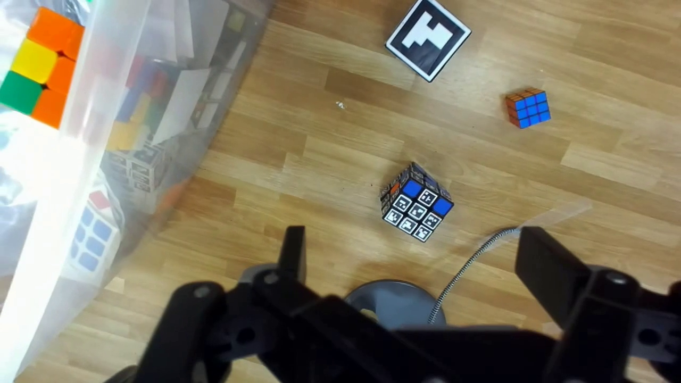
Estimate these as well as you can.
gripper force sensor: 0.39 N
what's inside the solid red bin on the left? the bin's actually clear plastic, not red; it has puzzle cubes and other bits in it
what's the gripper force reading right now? 0.39 N
How far is the point at pixel (319,176) away from the spot at (149,352) in cm? 39.5
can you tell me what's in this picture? a robot gripper's black fingers are over a wood-look surface with a few puzzle cubes, a black-and-white marker tile, a braided cable and a clear plastic bin full of stuff.
Depth reading at the point at pixel (319,176) in cm? 47.6
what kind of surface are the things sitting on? a light brown wood-look surface
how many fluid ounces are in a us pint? there are 16 us fluid ounces in a us pint.
